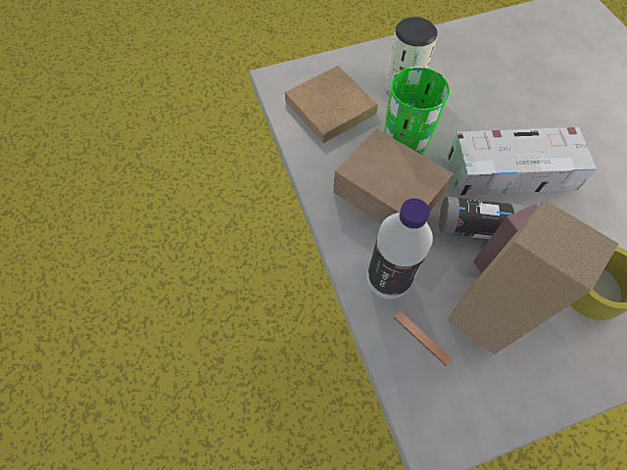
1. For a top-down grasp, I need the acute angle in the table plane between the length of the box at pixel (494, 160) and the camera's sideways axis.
3°
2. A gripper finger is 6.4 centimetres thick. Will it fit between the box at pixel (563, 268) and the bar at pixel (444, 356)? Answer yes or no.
no
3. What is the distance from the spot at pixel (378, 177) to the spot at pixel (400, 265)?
17.2 centimetres
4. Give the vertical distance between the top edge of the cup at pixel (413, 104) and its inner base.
11.6 centimetres
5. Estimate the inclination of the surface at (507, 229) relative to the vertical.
0°
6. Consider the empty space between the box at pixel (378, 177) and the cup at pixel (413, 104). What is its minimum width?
0.7 centimetres
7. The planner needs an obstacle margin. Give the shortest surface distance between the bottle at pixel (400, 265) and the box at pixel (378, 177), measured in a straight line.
3.5 centimetres
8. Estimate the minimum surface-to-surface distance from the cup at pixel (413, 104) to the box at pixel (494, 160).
3.1 centimetres
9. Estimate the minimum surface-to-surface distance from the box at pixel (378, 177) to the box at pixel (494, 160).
2.1 centimetres
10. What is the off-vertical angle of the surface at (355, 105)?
90°
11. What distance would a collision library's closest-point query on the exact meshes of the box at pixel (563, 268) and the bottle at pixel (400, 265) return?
6.4 centimetres
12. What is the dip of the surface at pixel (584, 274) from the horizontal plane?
0°
